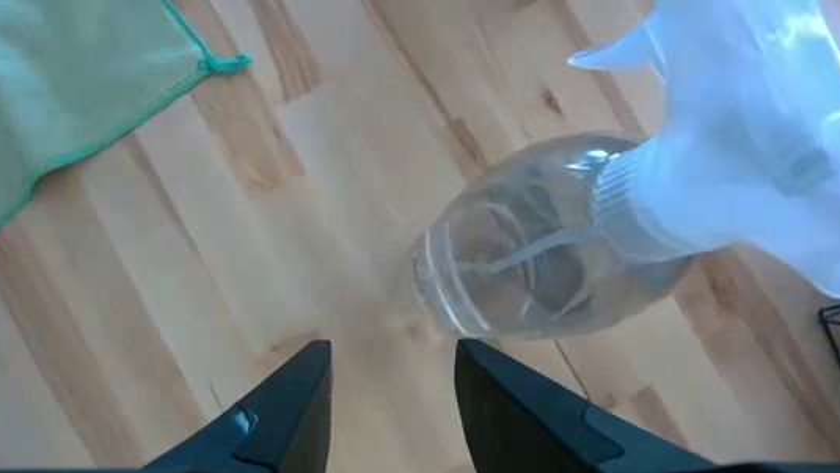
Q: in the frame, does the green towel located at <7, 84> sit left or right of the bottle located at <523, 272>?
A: left
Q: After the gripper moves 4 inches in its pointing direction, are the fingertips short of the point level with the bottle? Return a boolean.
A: false
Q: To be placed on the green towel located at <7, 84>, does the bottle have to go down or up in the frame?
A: up
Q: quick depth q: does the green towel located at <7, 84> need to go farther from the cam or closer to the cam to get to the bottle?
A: closer
